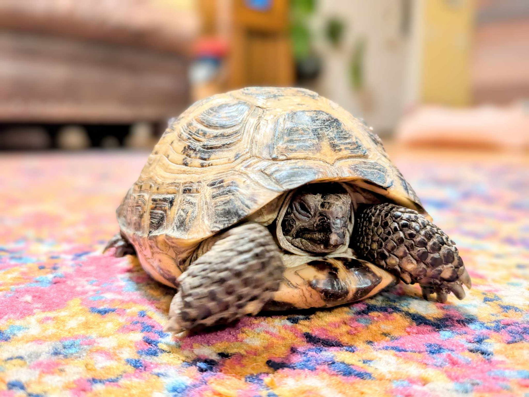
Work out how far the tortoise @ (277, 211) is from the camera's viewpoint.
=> Estimated at 292 mm.
